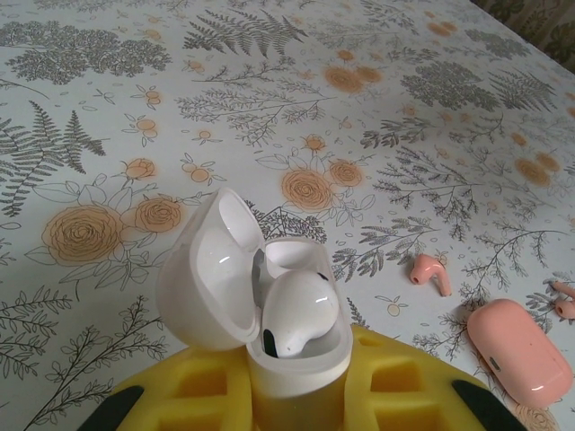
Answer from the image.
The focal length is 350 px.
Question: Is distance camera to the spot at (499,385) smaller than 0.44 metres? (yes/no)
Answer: Yes

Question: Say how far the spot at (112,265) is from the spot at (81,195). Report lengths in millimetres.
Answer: ~53 millimetres

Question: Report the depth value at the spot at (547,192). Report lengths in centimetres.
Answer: Looks like 34.6 centimetres.

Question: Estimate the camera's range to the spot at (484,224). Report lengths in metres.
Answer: Maybe 0.292 metres.

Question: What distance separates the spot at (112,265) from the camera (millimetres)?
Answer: It's about 190 millimetres away.

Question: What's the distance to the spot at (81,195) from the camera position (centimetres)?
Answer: About 21.0 centimetres.

